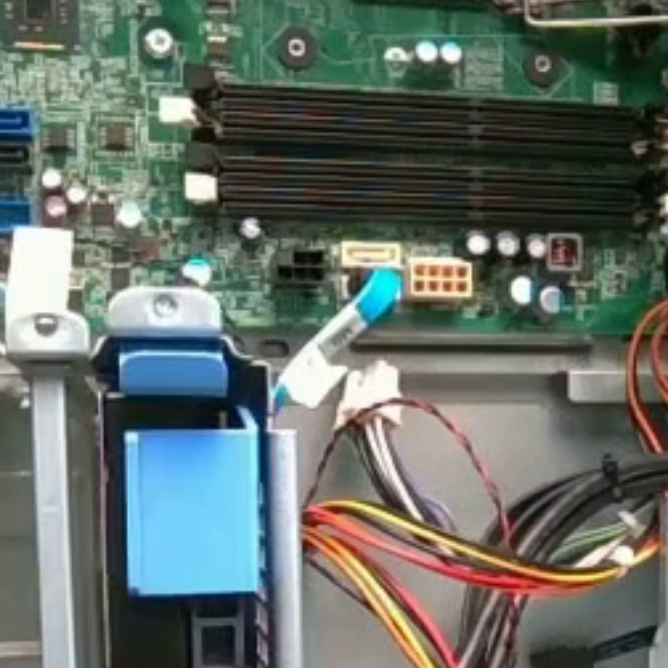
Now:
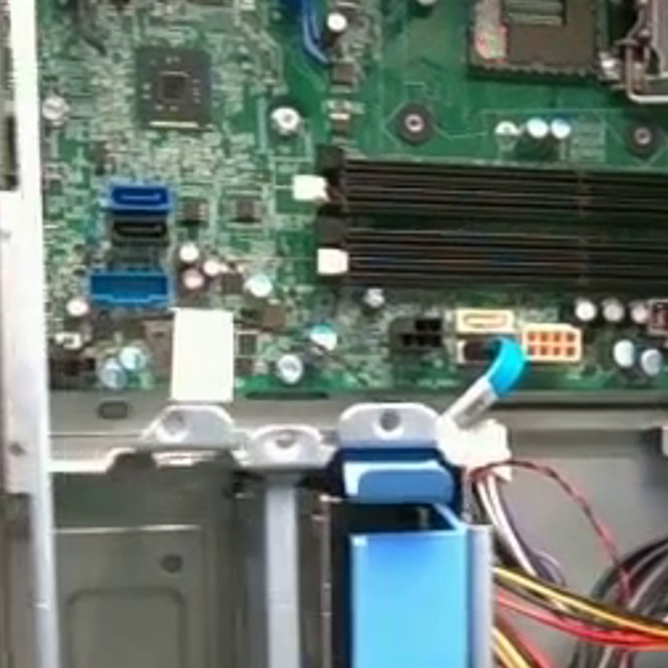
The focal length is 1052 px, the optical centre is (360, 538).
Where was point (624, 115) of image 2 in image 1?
[522, 41]
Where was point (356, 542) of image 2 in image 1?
[129, 438]
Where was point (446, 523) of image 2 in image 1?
[241, 423]
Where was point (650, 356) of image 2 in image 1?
[550, 294]
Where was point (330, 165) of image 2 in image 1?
[199, 86]
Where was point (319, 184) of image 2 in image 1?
[187, 105]
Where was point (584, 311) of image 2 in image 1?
[476, 245]
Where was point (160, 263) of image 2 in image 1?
[25, 192]
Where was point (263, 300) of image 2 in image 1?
[135, 232]
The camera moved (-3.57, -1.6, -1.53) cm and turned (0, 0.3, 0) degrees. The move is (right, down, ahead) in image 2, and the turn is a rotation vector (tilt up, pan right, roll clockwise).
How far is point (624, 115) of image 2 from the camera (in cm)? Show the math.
In image 1: (522, 41)
Lens distortion: small
Corrected for the turn = (522, 41) rotated by (0, -0.3, 0) degrees = (516, 41)
Disparity in x = 516 − 624 = -108 px
Pixels from centre = 516 − 360 = 156 px
Depth = (focal length × move right − pixels from centre × move ahead) / disparity = (1052 × (-3.57) − 156 × (-1.53)) / (-108) = (-3755.64 − (-238.68)) / (-108) = -3516.96 / (-108) = 32.6 cm
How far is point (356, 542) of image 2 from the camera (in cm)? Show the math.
In image 1: (129, 438)
Lens distortion: small
Corrected for the turn = (129, 438) rotated by (0, -0.3, 0) degrees = (123, 438)
Disparity in x = 123 − 356 = -233 px
Pixels from centre = 123 − 360 = -237 px
Depth = (focal length × move right − pixels from centre × move ahead) / disparity = (1052 × (-3.57) − (-237) × (-1.53)) / (-233) = (-3755.64 − 362.61) / (-233) = -4118.25 / (-233) = 17.7 cm
